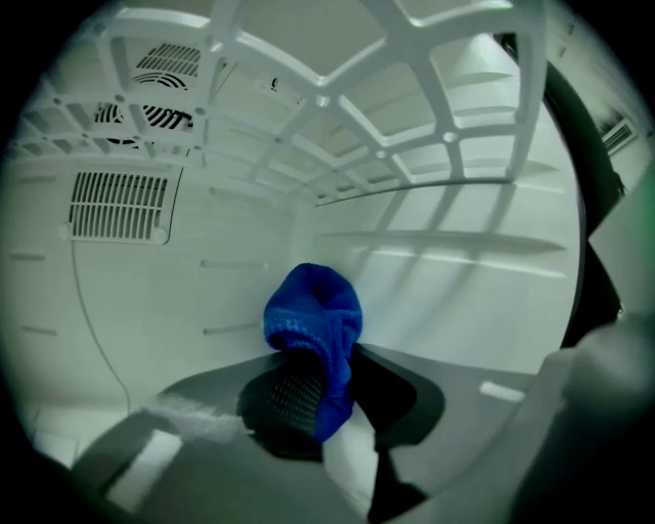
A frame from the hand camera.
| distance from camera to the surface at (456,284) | 7 cm |
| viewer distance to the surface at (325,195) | 14 cm |
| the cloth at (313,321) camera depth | 9 cm |
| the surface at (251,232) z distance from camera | 13 cm |
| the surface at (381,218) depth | 10 cm |
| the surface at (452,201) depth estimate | 7 cm |
